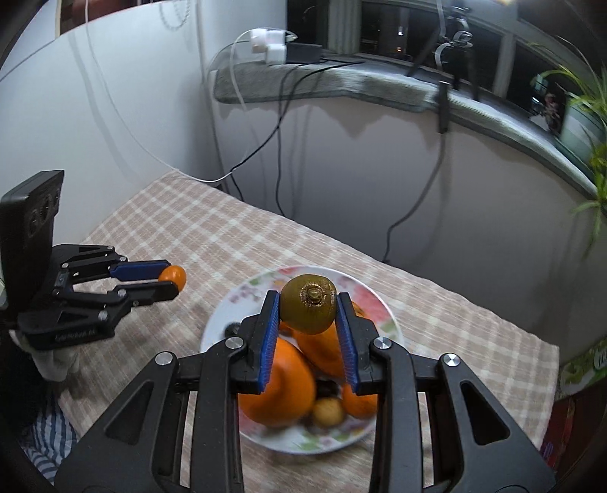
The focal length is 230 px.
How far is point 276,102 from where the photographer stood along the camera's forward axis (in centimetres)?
37.0

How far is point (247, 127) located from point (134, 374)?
1.578ft

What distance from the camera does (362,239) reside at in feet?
1.558

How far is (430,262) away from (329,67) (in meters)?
0.392

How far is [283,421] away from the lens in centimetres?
12.7

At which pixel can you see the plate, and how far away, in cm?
(235, 303), 21.3 cm

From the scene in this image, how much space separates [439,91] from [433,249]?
277 millimetres

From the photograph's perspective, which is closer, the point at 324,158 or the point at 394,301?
the point at 394,301

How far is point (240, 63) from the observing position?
35.5 centimetres

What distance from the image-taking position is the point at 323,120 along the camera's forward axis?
0.352 metres

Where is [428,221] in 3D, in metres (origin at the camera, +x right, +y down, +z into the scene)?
(0.212, -0.030, 0.361)

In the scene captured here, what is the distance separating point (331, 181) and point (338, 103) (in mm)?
151

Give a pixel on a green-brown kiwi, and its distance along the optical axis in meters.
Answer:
(309, 301), 0.105 meters

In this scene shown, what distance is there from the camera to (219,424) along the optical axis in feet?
0.139

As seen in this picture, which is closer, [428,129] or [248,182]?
[428,129]

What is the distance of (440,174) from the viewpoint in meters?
0.299

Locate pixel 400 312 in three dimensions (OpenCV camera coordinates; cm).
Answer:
(10.6, 8.1, 23.5)

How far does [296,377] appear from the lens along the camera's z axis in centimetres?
13.9

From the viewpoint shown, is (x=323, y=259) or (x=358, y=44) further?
(x=358, y=44)
